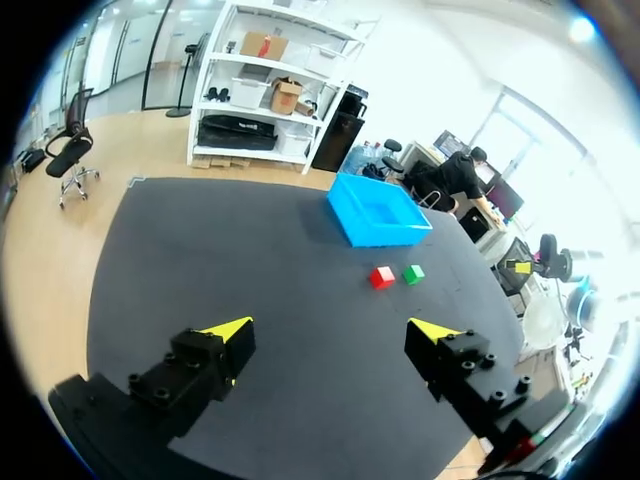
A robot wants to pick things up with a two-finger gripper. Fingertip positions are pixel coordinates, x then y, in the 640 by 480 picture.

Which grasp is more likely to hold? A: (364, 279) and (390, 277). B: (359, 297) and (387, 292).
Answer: A

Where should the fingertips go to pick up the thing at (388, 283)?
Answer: [[367, 264], [388, 297]]

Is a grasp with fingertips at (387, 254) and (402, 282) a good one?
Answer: No

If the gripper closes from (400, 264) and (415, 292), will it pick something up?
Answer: Yes

